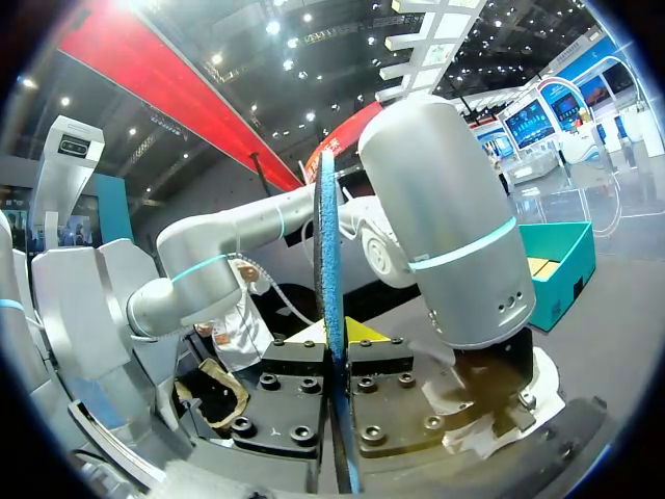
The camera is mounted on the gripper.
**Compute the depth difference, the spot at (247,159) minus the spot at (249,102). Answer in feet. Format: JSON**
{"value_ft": 4.3}

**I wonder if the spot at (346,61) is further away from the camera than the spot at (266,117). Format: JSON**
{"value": false}

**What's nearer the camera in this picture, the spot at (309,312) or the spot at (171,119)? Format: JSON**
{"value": "spot at (309,312)"}

